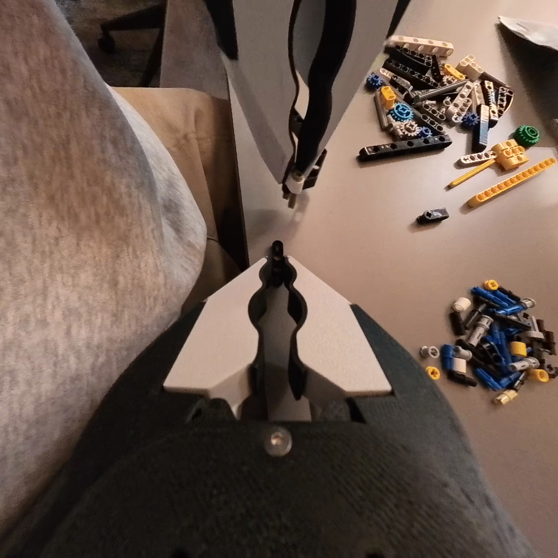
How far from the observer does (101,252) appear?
100mm

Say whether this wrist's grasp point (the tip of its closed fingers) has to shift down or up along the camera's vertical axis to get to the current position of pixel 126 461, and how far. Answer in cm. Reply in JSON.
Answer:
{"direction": "down", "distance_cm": 5.1}

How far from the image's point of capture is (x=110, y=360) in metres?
0.10

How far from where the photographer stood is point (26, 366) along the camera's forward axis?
0.08 meters

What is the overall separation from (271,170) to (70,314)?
11.0 centimetres

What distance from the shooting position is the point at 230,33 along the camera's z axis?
2.73 inches

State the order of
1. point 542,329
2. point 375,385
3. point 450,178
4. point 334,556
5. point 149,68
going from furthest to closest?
point 149,68 > point 450,178 > point 542,329 > point 375,385 > point 334,556

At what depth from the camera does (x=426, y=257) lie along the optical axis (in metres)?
0.18

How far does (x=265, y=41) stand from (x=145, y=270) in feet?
0.34

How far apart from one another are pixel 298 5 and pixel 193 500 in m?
0.13

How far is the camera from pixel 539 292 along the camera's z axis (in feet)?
0.60

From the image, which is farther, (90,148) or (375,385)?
(90,148)

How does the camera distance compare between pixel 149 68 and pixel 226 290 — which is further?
pixel 149 68

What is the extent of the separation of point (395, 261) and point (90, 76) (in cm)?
19.5

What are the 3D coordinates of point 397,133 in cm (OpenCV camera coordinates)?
(10.3, -12.7, 20.4)

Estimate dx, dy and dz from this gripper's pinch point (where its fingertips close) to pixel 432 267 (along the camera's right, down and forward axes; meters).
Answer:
(0.116, 0.006, 0.025)

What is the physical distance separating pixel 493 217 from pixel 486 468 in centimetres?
18.5

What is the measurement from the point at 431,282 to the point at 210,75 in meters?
1.01

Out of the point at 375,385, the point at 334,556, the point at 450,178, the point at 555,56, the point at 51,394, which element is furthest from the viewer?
the point at 555,56

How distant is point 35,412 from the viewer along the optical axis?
0.08m

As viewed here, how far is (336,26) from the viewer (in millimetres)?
86

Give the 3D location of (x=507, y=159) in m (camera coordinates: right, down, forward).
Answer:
(0.204, -0.107, 0.209)

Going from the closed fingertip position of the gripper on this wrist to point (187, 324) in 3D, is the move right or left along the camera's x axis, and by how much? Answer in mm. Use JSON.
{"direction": "left", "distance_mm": 33}

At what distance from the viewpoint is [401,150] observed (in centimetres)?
19.5

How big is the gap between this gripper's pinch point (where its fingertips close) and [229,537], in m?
0.13

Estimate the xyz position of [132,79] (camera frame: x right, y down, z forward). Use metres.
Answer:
(-0.671, -0.917, 1.076)

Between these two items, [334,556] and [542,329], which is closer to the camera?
[334,556]
